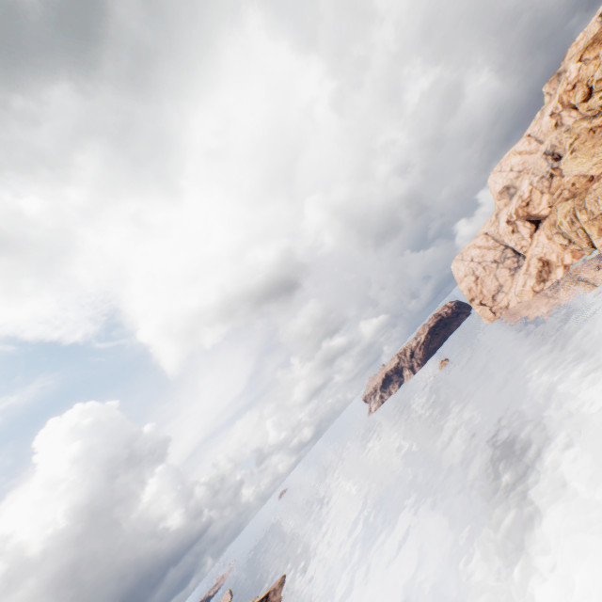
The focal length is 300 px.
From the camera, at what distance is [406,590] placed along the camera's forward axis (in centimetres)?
4806

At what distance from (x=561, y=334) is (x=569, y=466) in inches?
1531

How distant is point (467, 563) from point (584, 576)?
1687 cm

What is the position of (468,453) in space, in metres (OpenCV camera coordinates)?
(35.06, 31.91, 62.84)

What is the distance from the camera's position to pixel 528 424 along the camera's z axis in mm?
53344

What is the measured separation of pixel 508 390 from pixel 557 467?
99.1 ft

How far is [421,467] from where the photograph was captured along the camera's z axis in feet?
254

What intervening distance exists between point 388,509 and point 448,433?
2466 cm

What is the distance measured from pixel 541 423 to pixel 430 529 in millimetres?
27204

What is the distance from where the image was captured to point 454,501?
180 ft

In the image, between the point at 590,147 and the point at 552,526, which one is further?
the point at 590,147

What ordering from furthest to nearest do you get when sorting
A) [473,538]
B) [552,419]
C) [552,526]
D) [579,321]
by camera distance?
[579,321] > [552,419] > [473,538] > [552,526]

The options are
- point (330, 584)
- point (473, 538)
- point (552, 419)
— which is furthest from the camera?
point (330, 584)

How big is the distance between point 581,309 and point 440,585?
206ft

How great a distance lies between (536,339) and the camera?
76.2 metres

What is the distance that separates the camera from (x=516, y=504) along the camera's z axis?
4216 cm

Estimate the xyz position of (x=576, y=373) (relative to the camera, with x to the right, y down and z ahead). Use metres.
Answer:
(48.02, 12.72, 52.53)

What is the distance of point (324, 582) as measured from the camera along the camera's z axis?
75.6 m

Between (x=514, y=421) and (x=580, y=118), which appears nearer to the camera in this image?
(x=514, y=421)

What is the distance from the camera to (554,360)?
61625 millimetres

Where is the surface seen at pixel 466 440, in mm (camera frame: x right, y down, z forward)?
(37294, 31556, 68000)

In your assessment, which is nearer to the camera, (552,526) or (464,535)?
(552,526)

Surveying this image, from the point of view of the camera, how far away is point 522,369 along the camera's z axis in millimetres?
70562
